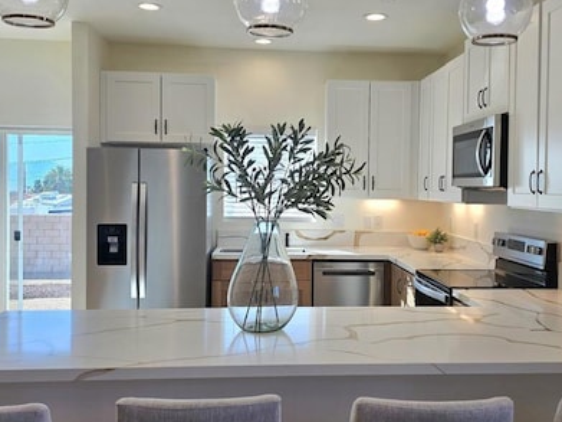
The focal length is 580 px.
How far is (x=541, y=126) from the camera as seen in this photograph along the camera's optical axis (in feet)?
8.39

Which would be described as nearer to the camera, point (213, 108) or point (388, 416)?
point (388, 416)

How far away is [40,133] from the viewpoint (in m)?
5.16

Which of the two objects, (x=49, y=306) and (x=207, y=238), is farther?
(x=49, y=306)

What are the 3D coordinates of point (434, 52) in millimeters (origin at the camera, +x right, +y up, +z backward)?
(1328, 1364, -4888)

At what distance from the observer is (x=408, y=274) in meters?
3.90

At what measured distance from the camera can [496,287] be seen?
10.3 ft

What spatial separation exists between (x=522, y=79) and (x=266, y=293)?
171cm

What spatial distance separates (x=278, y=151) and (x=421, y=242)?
324 cm

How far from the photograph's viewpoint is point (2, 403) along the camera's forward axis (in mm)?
1856

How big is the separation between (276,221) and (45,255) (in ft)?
12.8

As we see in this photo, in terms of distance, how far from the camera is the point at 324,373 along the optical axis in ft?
5.51

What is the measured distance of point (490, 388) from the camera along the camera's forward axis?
1.87 metres

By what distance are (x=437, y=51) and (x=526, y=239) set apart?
2.24 meters

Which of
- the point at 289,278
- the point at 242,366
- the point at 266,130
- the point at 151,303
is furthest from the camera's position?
the point at 266,130

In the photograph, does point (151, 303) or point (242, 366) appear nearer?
point (242, 366)

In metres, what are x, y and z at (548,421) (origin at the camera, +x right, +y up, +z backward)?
(0.88, -0.69, -1.87)

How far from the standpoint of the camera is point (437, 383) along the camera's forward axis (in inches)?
72.9

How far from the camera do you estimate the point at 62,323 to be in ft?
7.22

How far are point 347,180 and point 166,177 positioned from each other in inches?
60.5

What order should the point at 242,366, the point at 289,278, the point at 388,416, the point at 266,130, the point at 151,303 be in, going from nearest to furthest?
the point at 388,416, the point at 242,366, the point at 289,278, the point at 151,303, the point at 266,130

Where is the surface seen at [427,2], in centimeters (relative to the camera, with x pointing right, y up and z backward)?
(91, 129, -350)

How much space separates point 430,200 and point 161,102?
7.43 feet
